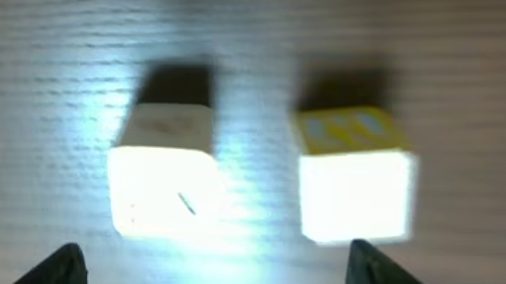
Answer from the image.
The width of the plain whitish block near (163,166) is 3.1 centimeters.
